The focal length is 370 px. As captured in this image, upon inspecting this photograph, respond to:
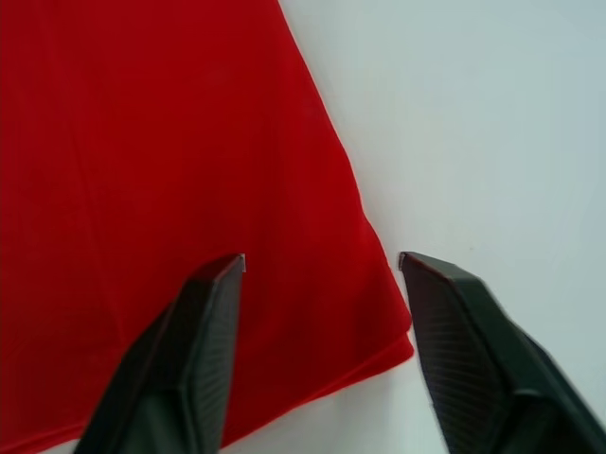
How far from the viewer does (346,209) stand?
11.0cm

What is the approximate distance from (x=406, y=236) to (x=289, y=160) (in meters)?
0.043

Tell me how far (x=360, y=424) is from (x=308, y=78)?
10.5cm

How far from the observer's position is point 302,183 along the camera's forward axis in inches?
4.33

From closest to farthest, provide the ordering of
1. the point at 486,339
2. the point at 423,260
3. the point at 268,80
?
the point at 486,339
the point at 423,260
the point at 268,80

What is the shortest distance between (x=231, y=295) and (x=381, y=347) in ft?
0.144

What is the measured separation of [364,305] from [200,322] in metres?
0.052

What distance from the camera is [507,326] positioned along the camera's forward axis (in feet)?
0.209

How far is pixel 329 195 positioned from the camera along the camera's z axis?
0.362 ft

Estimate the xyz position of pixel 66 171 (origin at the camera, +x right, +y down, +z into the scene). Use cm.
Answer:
(-7.2, -1.6, 11.1)

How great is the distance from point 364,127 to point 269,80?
3.5cm

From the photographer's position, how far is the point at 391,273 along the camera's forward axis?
11.0 cm

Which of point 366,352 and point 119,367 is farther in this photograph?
point 366,352

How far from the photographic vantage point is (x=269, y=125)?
116 mm

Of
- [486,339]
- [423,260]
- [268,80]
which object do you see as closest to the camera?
[486,339]

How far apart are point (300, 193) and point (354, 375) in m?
0.053

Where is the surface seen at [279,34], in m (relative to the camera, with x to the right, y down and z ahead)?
(-0.008, -0.064, 0.125)

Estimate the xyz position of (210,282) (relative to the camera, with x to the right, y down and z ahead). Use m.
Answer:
(-0.019, 0.011, 0.074)

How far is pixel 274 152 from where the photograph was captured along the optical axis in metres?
0.113

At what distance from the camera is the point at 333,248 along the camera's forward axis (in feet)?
0.345

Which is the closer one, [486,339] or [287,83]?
[486,339]

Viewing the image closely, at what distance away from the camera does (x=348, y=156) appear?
0.123 meters
